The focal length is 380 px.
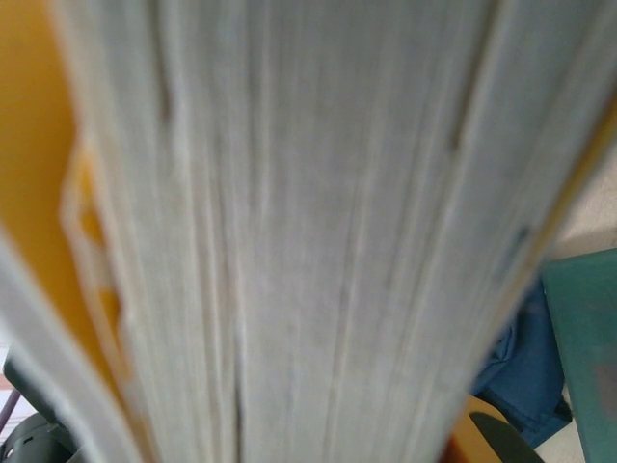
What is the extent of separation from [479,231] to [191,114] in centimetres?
4.0

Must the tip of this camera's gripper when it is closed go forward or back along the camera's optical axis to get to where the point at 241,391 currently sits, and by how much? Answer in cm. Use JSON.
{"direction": "back", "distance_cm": 3.8}

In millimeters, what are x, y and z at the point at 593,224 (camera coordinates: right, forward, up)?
(184, 241, 3)

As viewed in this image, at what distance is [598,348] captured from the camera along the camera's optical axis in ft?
0.69

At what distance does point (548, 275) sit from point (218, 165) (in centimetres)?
25.4

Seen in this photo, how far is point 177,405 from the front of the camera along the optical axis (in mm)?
57

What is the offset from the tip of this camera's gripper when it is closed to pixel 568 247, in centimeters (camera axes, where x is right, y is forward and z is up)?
(17.5, 15.8, 2.2)

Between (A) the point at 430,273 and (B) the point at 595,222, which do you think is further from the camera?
(B) the point at 595,222

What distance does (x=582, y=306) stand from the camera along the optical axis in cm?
21.9

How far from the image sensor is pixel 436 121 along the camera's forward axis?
0.05 m

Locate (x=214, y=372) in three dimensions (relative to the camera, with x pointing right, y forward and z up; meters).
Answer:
(-0.013, 0.055, -0.021)

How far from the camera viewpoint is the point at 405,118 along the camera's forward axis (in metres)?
0.05

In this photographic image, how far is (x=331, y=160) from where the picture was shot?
48mm

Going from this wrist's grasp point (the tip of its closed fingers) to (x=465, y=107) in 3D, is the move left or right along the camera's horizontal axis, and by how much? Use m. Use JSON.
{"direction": "right", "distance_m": 0.019}

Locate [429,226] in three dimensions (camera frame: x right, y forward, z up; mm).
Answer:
(16, 50, 0)

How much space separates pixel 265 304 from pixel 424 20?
1.60 inches

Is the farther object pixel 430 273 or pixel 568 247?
pixel 568 247

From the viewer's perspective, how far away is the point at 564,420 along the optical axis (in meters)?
0.23

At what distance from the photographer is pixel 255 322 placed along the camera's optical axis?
53 mm

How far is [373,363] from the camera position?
55 millimetres

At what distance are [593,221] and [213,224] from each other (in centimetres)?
27.5

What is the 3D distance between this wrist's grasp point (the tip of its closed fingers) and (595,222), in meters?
0.24
